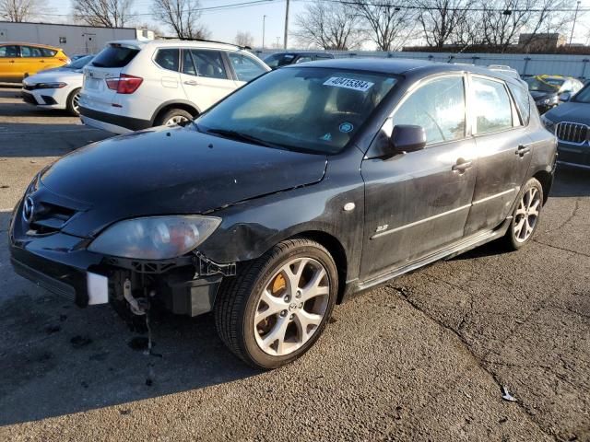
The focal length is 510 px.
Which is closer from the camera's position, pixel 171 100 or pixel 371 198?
pixel 371 198

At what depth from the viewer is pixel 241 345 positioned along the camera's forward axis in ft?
8.73

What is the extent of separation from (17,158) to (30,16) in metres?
83.8

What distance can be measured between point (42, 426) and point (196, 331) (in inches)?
40.1

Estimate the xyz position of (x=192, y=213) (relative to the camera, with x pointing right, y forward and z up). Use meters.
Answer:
(-0.50, 2.46, 0.04)

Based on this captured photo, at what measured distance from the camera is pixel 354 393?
107 inches

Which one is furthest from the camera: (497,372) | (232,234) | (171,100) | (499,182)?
(171,100)

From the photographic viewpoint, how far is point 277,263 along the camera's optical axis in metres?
2.66

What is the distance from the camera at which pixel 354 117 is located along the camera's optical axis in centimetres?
328

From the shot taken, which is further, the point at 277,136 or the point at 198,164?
the point at 277,136

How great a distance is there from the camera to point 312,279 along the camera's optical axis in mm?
2910

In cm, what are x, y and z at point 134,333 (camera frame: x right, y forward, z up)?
(-98, 309, -69)

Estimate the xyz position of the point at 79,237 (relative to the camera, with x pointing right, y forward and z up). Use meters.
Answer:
(-1.04, 2.46, -0.08)

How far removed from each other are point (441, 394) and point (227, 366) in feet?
3.88

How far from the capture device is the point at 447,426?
2518mm

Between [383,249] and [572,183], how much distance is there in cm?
639

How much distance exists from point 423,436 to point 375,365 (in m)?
0.59

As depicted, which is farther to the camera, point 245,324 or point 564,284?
point 564,284

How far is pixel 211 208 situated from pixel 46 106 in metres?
10.9

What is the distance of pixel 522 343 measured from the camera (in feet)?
10.8

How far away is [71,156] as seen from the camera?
3232 mm

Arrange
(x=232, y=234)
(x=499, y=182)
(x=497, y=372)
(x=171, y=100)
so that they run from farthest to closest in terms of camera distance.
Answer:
(x=171, y=100) → (x=499, y=182) → (x=497, y=372) → (x=232, y=234)

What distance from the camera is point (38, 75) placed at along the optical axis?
11586 mm
